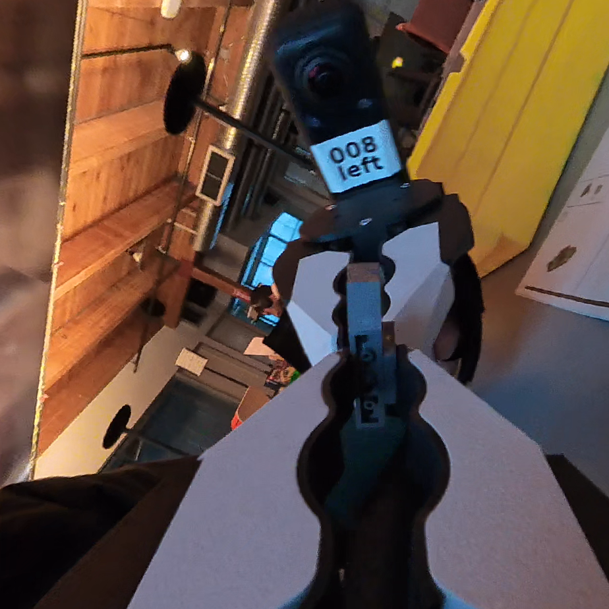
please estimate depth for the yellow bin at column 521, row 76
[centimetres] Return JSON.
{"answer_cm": 40.7}
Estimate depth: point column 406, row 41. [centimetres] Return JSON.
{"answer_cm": 534.6}
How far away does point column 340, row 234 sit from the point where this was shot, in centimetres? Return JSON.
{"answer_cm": 25.8}
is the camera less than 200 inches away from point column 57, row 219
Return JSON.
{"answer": true}
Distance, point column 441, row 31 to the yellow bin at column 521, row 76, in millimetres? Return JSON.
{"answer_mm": 2587}
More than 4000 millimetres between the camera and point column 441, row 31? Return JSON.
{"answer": false}
